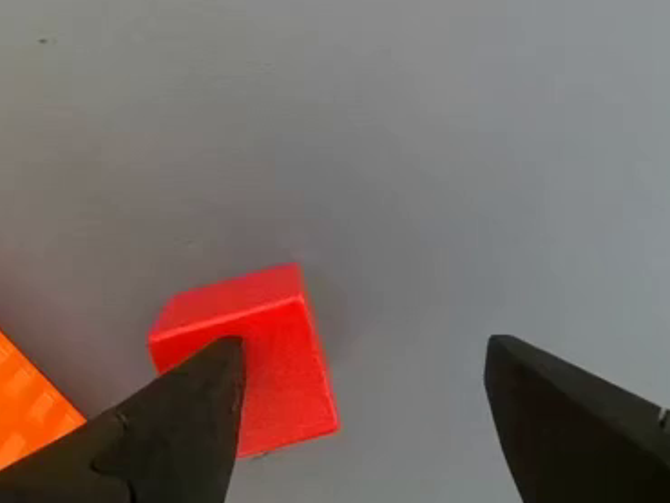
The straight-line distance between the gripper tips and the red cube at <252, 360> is 0.8 inches.
